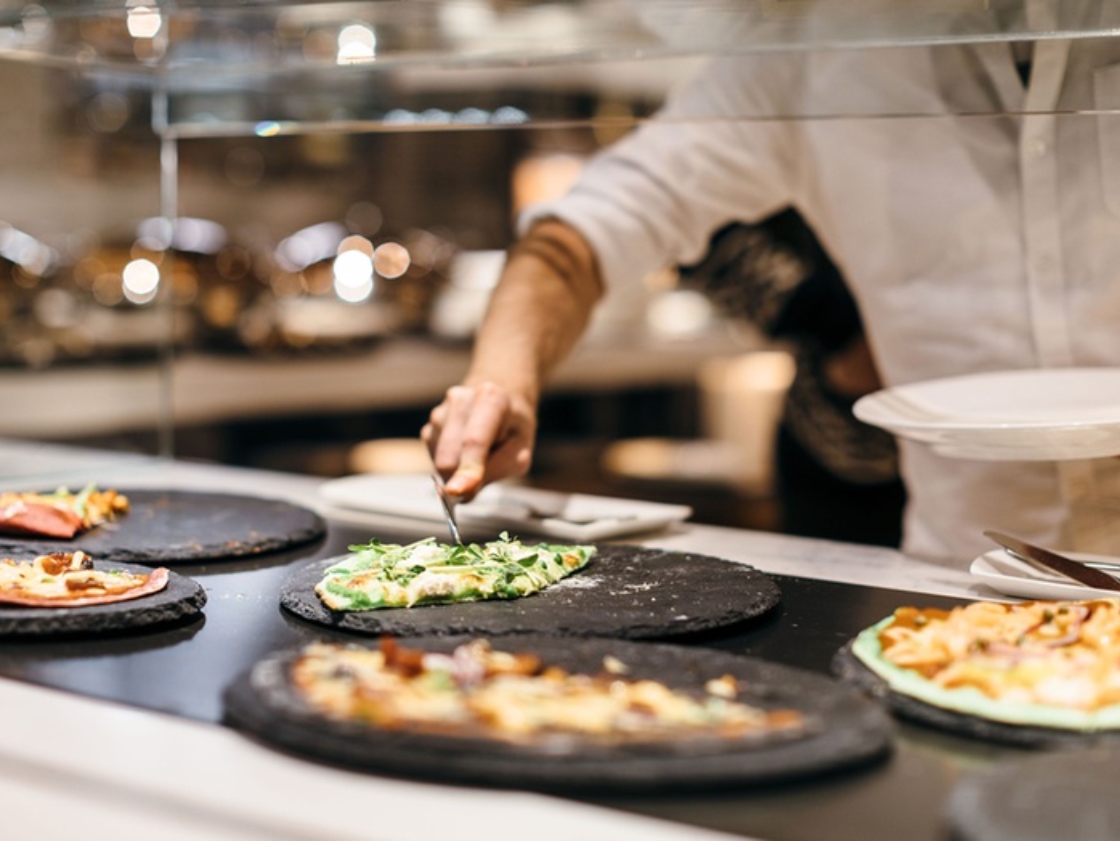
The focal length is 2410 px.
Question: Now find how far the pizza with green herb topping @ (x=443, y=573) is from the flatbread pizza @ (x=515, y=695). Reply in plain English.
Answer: The distance is about 0.24 m.

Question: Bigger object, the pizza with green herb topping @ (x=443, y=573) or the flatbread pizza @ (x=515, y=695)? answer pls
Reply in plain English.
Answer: The flatbread pizza is the bigger object.

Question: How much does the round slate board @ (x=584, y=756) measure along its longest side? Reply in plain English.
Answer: It comes to about 0.30 m.

